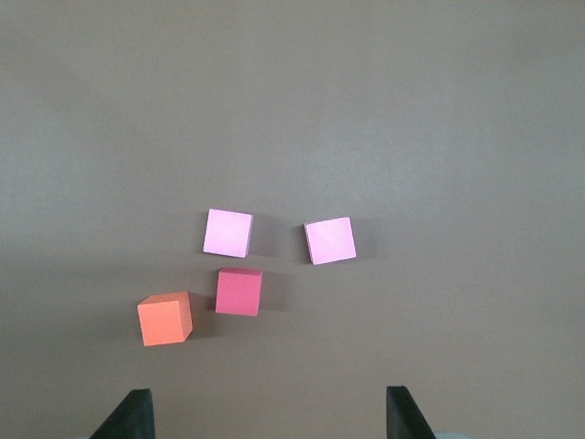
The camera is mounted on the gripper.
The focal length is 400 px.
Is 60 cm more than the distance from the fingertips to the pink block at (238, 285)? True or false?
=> true
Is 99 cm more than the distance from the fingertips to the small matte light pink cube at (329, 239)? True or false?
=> true
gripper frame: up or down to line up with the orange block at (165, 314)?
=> down
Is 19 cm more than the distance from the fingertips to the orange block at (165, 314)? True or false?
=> false
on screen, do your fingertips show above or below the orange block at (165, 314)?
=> below
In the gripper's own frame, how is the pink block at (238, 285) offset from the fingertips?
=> left: 6.9 cm / down: 4.0 cm / forward: 40.4 cm
